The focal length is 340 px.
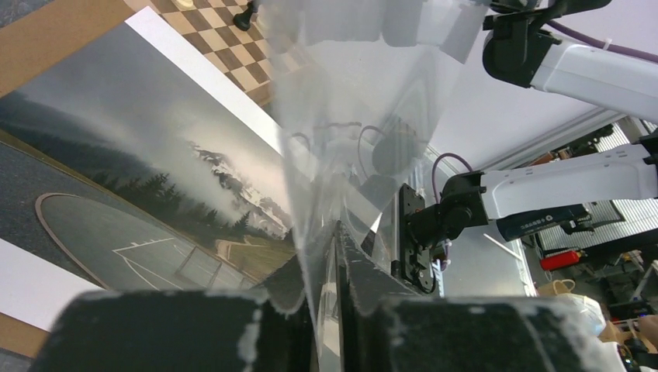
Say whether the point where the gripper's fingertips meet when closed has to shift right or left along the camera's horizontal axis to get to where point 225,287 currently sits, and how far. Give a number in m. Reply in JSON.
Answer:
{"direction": "left", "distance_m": 0.101}

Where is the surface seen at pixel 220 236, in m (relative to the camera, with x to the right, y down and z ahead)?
(-0.112, 0.048, 0.331)

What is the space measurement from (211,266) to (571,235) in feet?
14.262

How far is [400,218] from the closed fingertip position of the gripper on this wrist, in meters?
0.458

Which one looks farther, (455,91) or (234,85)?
(455,91)

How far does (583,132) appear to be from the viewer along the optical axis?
2.429 ft

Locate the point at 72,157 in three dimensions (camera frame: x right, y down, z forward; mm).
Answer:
(-212, -25, 270)

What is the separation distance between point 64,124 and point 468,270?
27.22 inches

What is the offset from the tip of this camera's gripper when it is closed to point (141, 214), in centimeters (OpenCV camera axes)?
(-16.5, 0.5, 14.0)

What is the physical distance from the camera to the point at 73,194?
10.28 inches

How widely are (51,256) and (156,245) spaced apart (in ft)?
0.230

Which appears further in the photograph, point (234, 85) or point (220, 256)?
point (234, 85)

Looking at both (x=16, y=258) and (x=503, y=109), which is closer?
(x=16, y=258)

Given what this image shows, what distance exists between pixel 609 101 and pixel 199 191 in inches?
18.25

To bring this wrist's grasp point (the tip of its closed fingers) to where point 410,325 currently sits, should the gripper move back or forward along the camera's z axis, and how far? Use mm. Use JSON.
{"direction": "back", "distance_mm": 117}

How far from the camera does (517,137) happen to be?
0.801 meters

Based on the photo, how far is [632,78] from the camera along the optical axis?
14.32 inches

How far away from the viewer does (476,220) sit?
20.00 inches

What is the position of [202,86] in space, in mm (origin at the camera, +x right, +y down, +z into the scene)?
(-149, -115, 379)

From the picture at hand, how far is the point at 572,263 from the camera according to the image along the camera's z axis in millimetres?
3754

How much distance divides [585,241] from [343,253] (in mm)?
4515

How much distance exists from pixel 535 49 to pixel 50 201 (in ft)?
1.615

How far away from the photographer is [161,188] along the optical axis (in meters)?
0.310

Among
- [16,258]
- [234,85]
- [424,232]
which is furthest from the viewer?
[424,232]

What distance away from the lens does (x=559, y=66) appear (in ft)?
1.253

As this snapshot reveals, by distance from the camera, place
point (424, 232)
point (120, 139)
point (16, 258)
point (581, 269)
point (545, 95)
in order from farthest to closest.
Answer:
point (581, 269)
point (545, 95)
point (424, 232)
point (120, 139)
point (16, 258)

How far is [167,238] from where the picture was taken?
0.297 meters
